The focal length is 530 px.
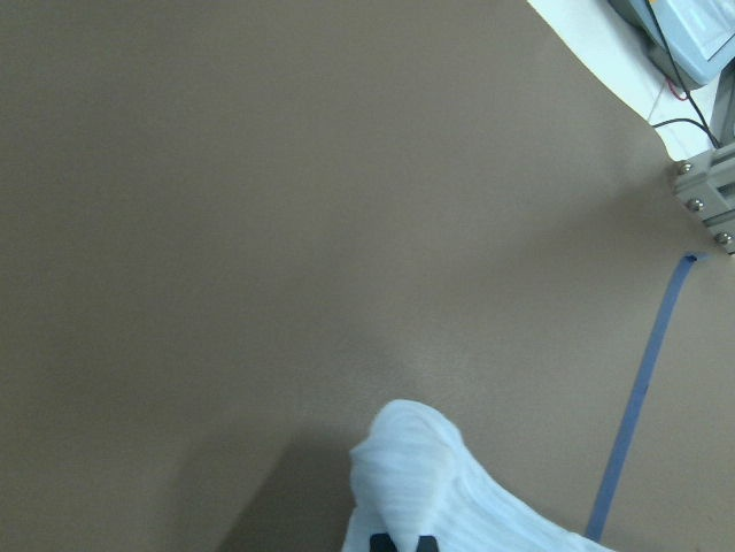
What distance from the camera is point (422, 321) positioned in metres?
0.240

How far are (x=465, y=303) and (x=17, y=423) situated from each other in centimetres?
18.2

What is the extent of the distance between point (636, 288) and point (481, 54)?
0.164 metres

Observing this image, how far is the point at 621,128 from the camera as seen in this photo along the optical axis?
348mm

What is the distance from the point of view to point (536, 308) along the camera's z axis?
0.274m

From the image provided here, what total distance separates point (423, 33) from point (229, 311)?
187 mm

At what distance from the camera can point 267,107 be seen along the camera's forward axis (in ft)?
0.762

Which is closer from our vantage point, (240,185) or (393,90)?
(240,185)

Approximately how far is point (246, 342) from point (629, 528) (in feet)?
0.699

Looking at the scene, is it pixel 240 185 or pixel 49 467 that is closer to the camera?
pixel 49 467

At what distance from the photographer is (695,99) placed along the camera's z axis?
610mm

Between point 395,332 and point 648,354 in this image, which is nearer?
point 395,332

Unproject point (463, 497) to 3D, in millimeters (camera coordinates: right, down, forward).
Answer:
(37, 85, 209)

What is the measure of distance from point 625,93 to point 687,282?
29.5 centimetres

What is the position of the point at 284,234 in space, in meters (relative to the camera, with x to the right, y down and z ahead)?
(-0.035, -0.019, 0.220)

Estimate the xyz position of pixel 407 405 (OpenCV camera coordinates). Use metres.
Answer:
(0.016, 0.051, 0.216)

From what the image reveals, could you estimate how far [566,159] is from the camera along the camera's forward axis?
0.316 m

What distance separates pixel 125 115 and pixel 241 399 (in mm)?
116

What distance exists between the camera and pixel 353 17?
0.268 m

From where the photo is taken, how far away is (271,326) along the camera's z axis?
0.208 m

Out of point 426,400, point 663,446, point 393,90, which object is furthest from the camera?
point 663,446

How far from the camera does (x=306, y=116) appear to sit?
0.788 ft

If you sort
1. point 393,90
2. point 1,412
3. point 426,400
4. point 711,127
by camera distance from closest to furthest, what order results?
point 1,412, point 426,400, point 393,90, point 711,127
